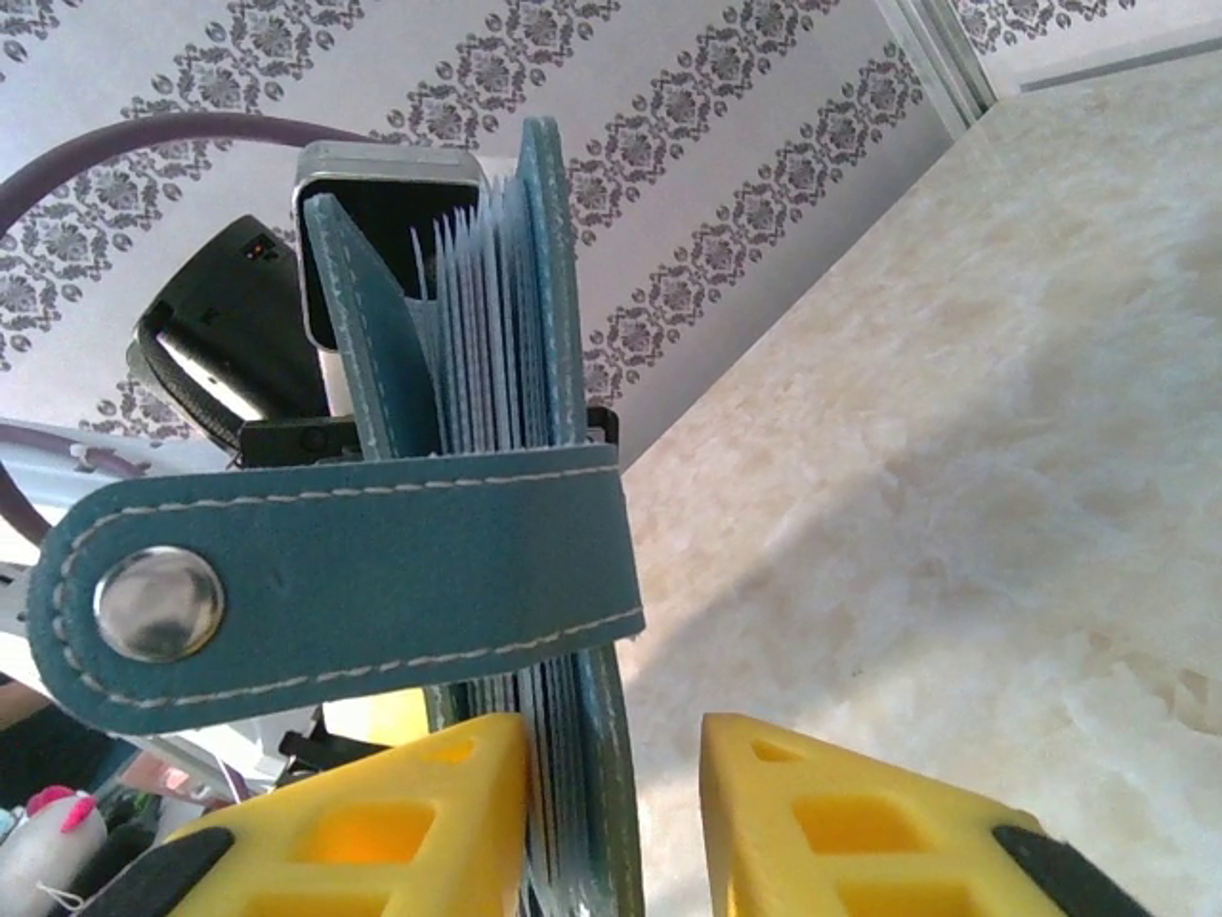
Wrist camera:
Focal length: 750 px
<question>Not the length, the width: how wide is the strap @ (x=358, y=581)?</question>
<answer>Something like 2.2 centimeters.</answer>
